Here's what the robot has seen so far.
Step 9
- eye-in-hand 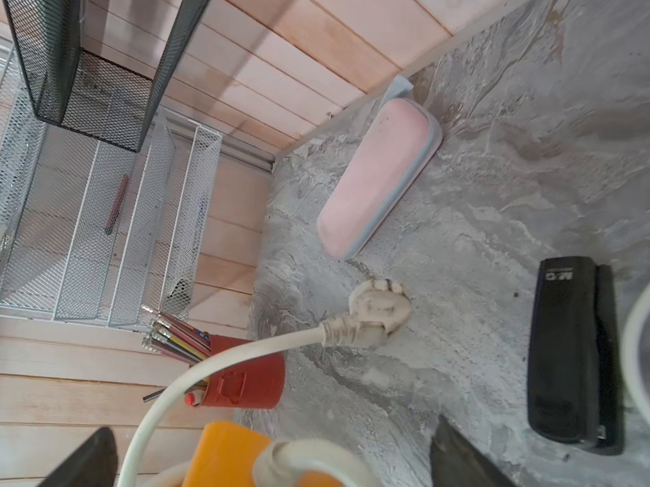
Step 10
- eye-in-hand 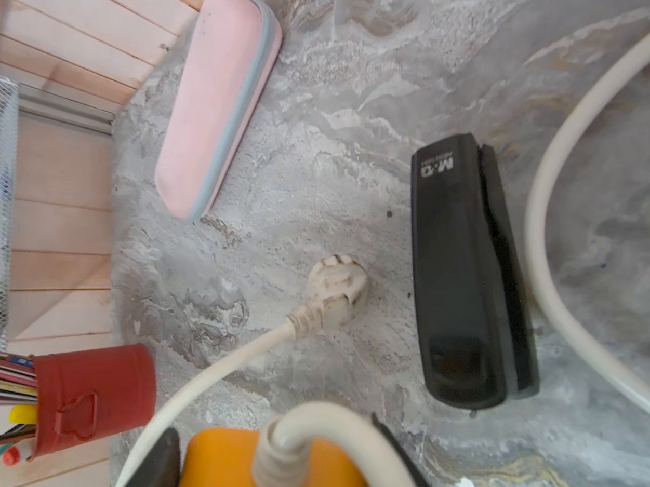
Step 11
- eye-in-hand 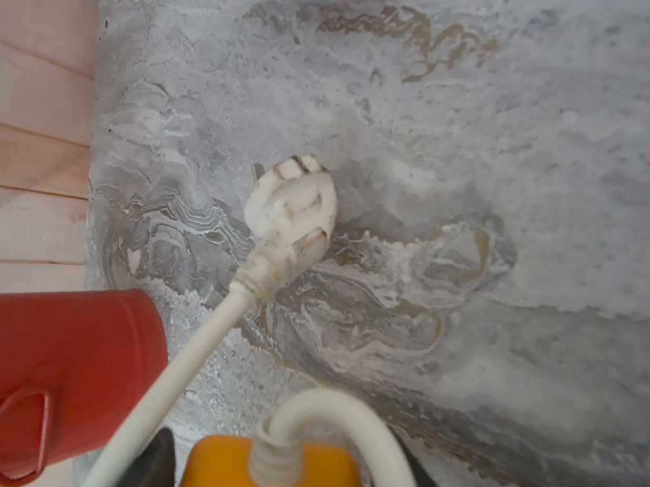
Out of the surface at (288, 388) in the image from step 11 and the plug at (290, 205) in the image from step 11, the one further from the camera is the surface at (288, 388) in the image from step 11.
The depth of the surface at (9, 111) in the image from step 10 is 383 mm.
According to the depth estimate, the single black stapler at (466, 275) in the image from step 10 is 141 mm from the camera.
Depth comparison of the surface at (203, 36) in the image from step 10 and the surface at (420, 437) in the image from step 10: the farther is the surface at (203, 36) in the image from step 10.
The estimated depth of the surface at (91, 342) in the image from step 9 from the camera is 538 mm.
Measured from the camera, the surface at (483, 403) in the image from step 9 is 283 mm away.
